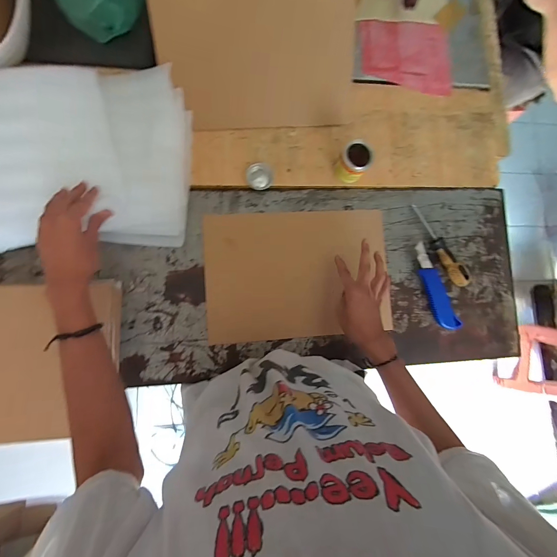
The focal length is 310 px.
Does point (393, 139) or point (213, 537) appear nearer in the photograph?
point (213, 537)

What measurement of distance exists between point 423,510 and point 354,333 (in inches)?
11.66

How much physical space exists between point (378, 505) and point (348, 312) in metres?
0.316

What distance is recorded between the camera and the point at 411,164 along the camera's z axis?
61.1 centimetres

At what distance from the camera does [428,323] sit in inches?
23.27

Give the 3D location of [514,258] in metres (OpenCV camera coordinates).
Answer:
(1.474, -0.126, 1.935)

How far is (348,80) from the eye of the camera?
0.573 meters

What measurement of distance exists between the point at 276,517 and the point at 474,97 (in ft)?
2.748

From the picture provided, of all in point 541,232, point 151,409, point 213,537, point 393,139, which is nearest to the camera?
point 213,537

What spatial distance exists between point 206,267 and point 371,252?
0.308m

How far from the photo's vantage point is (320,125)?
1.937ft

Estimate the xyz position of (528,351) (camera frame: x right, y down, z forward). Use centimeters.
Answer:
(110.5, 32.4, 136.7)

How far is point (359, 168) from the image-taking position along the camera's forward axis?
556mm

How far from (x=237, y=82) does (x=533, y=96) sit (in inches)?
40.05

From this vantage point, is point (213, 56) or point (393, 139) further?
point (393, 139)

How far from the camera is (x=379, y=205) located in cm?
59.8

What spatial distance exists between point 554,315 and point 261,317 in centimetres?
175.1

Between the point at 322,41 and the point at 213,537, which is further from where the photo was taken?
the point at 322,41

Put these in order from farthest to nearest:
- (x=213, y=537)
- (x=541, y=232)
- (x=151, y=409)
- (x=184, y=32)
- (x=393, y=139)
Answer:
(x=541, y=232) > (x=151, y=409) > (x=393, y=139) > (x=184, y=32) > (x=213, y=537)

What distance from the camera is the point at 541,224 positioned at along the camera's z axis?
1.661m

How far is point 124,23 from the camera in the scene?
54.0 cm

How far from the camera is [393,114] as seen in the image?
0.612 metres

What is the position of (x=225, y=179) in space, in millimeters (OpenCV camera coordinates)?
(-97, -181, 565)
